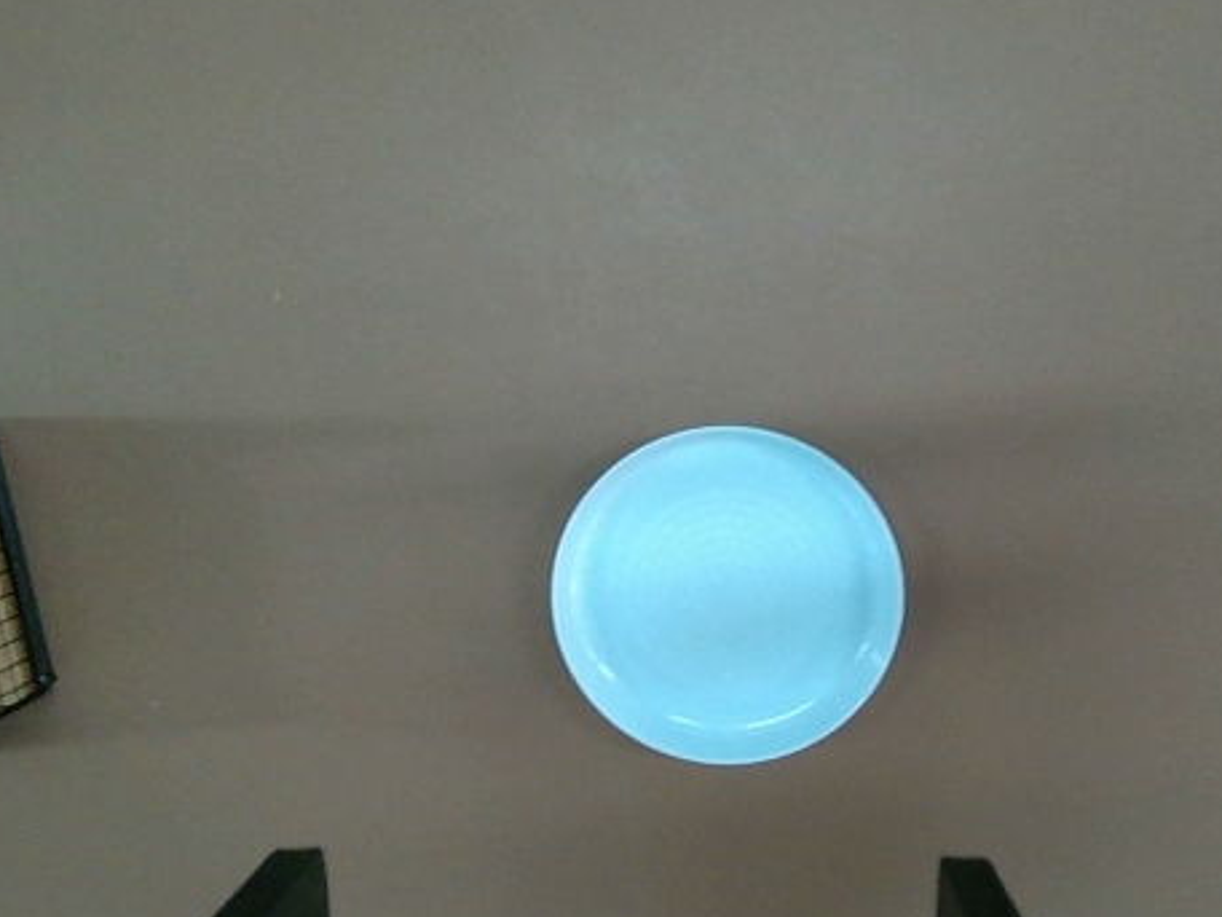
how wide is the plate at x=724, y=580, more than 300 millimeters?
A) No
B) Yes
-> A)
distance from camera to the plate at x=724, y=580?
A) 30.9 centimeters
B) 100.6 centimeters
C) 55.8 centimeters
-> C)
